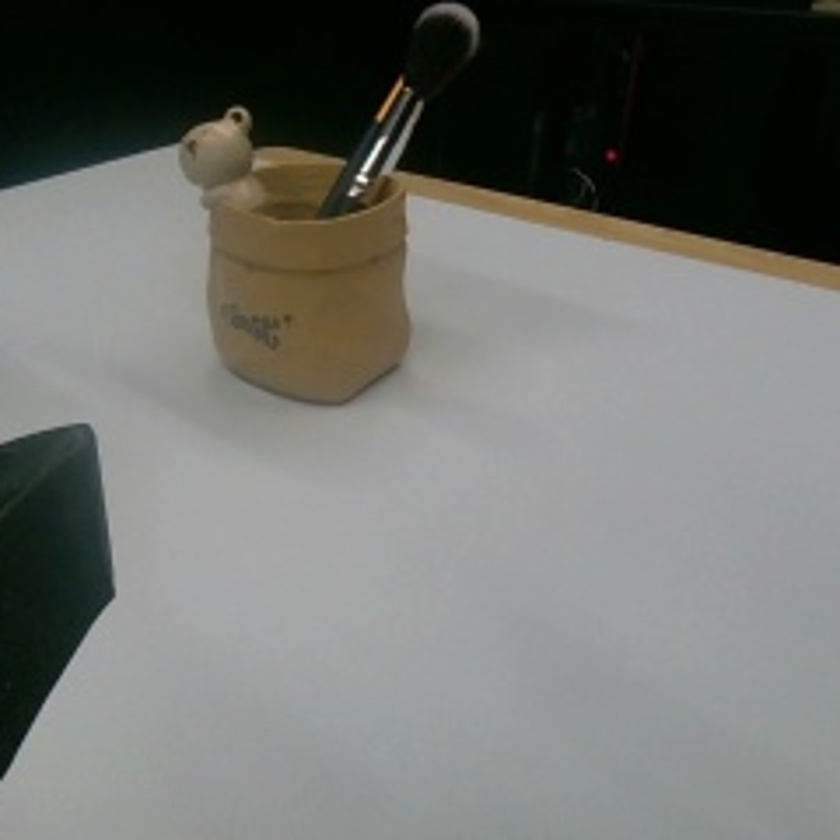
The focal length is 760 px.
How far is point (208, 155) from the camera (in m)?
0.273
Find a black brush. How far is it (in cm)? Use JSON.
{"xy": [449, 40], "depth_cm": 28.5}
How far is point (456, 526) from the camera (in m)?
0.246
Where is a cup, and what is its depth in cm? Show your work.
Pixel: (309, 313)
Endpoints: (208, 285), (400, 285)
Apparent span = 400 − 208 = 192 px
Real span ≈ 7.7 cm
Depth = focal length × real span ÷ apparent span = 760 × 7.7 ÷ 192 = 30.5 cm
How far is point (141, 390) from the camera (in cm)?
31.9
